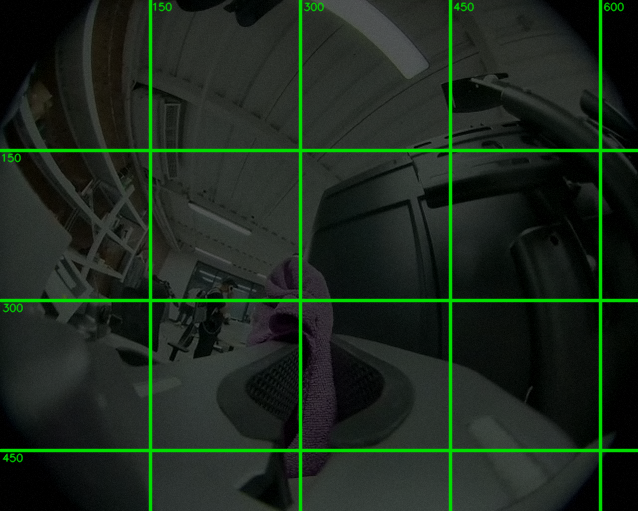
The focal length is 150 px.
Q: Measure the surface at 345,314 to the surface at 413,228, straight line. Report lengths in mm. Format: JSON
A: {"answer_mm": 173}
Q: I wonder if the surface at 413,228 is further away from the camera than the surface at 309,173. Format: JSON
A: {"answer": false}
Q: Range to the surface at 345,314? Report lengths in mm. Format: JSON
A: {"answer_mm": 220}
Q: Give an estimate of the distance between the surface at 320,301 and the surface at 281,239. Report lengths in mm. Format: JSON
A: {"answer_mm": 3185}
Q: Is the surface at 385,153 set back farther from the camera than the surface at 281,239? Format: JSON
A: {"answer": false}
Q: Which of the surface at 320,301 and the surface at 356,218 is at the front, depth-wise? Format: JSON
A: {"answer": "surface at 320,301"}
